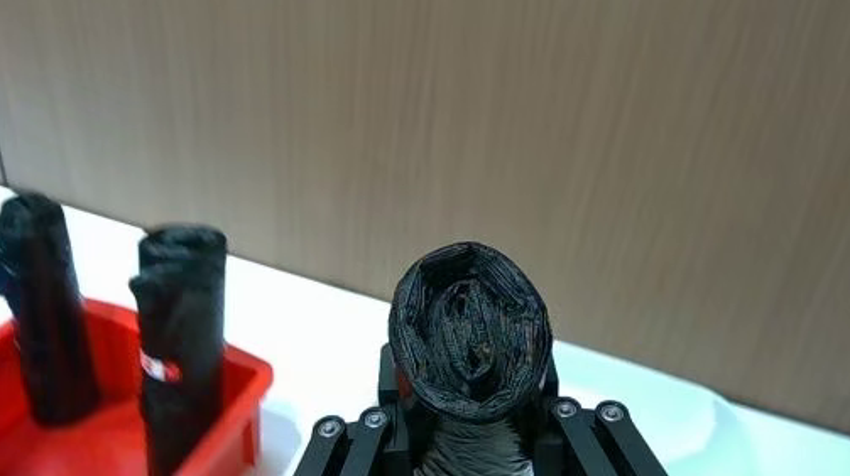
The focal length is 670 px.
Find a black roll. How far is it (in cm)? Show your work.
Location: (176, 287)
Edges: (142, 354), (221, 356)
Size in the image = sqrt((221 - 142)^2 + (356 - 354)^2) = 79 px
True size: about 4.3 cm
Depth = focal length * true size / size in the image = 670 * 4.3 / 79 = 36.5 cm
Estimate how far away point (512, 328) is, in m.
0.140
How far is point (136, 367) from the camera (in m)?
0.446
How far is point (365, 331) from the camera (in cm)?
55.3
